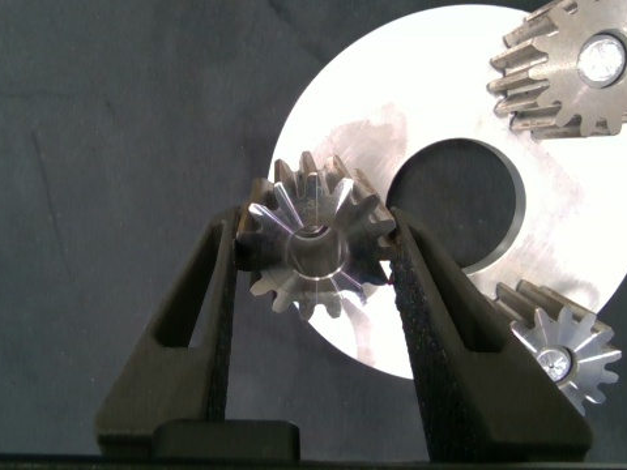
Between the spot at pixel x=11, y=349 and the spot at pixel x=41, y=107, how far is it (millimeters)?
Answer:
101 millimeters
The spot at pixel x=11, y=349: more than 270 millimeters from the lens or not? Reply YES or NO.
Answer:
NO
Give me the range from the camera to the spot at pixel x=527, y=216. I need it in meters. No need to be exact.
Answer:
0.16 meters
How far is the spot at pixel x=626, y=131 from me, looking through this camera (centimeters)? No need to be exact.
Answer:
15 centimeters
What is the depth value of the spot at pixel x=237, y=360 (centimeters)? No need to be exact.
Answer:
17 centimeters
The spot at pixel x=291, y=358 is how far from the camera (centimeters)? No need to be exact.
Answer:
17 centimeters
